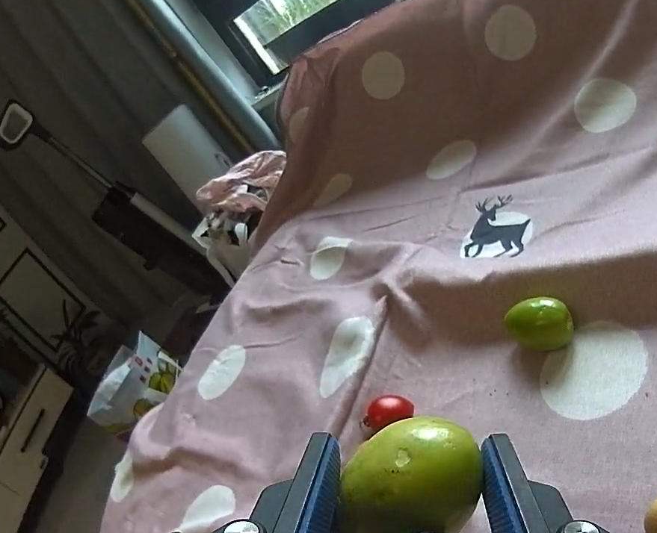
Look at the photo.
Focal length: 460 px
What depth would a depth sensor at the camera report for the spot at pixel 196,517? 346mm
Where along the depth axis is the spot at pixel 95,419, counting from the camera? 1052mm
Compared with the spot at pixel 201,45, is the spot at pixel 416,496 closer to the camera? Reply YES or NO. YES
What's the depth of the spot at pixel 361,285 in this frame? 444mm
